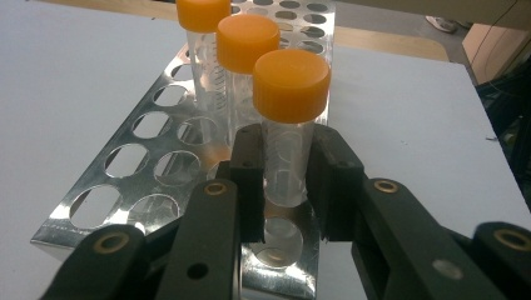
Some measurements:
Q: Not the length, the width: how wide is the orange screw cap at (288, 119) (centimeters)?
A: 1.8 centimeters
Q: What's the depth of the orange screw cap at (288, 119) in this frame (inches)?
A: 2.6 inches
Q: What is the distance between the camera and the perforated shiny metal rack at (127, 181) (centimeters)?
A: 11.2 centimeters
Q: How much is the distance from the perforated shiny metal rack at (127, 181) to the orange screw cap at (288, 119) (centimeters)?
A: 8.1 centimeters
